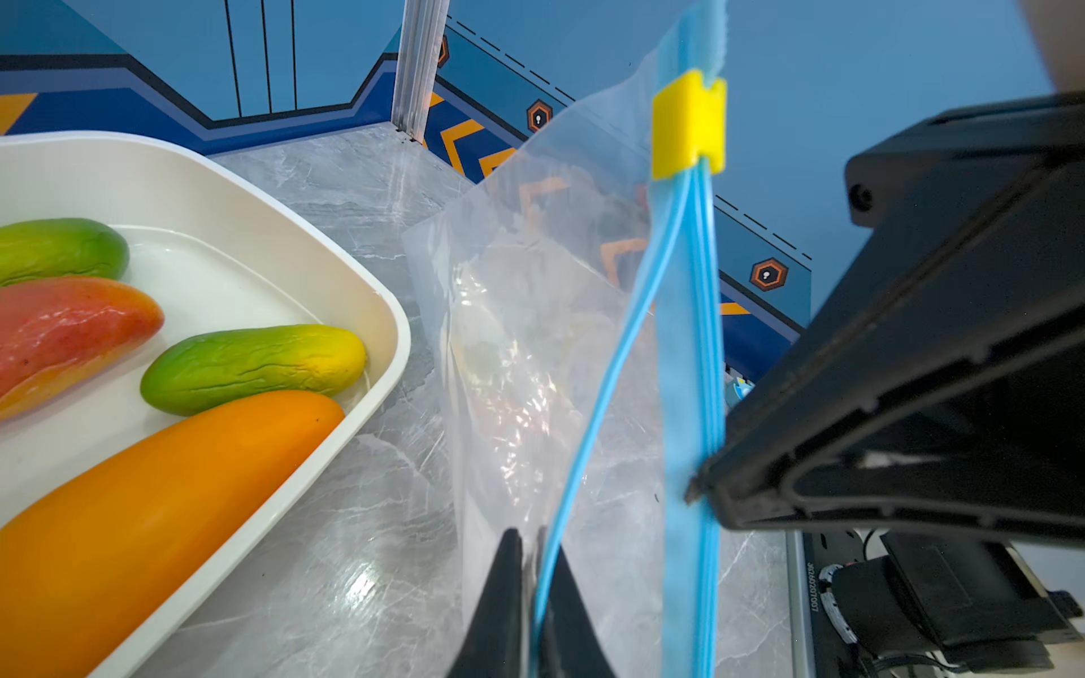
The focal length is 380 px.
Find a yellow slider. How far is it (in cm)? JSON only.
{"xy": [688, 122], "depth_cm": 6.9}
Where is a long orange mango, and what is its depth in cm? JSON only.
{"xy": [146, 499], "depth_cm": 17.0}
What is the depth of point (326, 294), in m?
0.307
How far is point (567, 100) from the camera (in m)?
0.544
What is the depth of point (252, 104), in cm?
44.3
